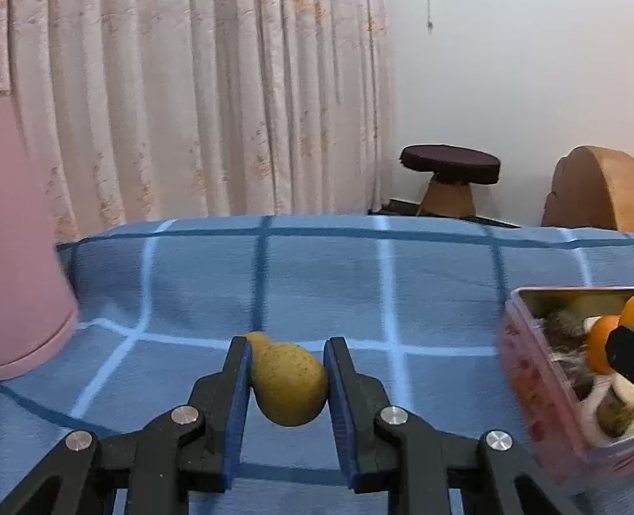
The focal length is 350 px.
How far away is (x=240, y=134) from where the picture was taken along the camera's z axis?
48.76 inches

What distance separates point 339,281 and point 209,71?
1.07 m

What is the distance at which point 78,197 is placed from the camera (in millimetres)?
786

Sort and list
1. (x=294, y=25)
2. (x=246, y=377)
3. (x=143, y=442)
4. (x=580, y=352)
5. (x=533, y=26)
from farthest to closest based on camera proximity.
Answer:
(x=533, y=26)
(x=294, y=25)
(x=580, y=352)
(x=246, y=377)
(x=143, y=442)

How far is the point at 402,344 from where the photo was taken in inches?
9.88

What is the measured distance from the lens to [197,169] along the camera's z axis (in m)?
1.10

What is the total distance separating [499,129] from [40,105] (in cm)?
247.7

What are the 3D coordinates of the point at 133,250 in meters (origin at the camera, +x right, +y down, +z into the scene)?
(-0.168, -0.007, 0.294)

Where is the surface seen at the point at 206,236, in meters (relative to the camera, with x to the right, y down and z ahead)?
(-0.098, -0.019, 0.304)

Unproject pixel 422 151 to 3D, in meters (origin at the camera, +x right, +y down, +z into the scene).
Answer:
(0.637, -0.621, 1.970)

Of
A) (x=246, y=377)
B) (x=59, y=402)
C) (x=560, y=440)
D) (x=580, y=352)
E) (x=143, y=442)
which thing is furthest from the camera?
(x=580, y=352)

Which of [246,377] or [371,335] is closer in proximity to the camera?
[246,377]

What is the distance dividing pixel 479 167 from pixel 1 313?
6.626 feet

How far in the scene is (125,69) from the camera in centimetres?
79.4

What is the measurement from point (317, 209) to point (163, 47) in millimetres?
1129

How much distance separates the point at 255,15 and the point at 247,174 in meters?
0.65

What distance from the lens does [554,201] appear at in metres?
1.68

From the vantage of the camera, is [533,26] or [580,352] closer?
[580,352]

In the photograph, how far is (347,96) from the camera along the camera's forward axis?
73.95 inches

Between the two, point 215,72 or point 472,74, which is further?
point 472,74

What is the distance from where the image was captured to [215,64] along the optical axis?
3.455ft

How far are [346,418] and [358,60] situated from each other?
2.15 metres

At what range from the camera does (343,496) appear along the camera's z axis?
5.82 inches
